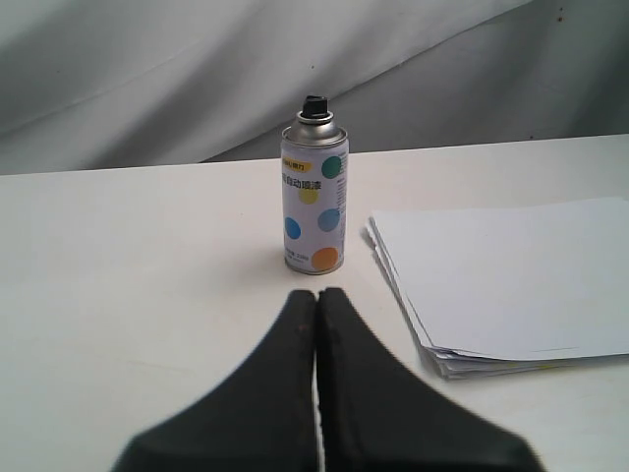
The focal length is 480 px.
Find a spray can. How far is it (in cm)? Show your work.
Pixel: (315, 147)
Opposite edges: (314, 95), (314, 273)
Apparent size = 273 - 95 = 178 px
Actual size ≈ 16.4 cm
Distance = focal length · actual size / apparent size = 480 · 16.4 / 178 = 44.2 cm
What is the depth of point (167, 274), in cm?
46.0
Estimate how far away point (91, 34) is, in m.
0.79
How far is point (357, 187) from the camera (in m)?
0.63
